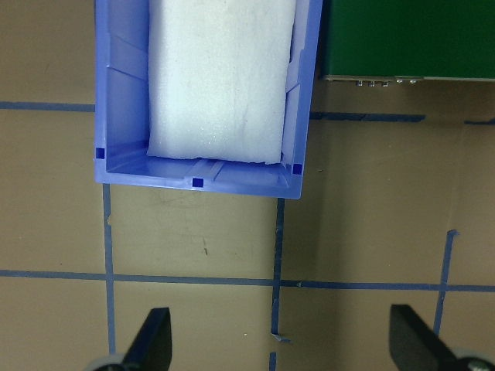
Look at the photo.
Operator: By how much, and which way, is the blue bin near x=122, y=162 off to the side of the gripper, in centimeters?
Robot: Left 15.0cm
Operator: Along the gripper's pointing direction, how far is the fingertip plane from the blue bin near x=122, y=162, in centimeters?
Robot: 22.9cm
Operator: If I want the jaws centered on the blue bin near x=122, y=162 vertically in the wrist view, how far up or down do I go, in centimeters?
Robot: Up 5.8cm
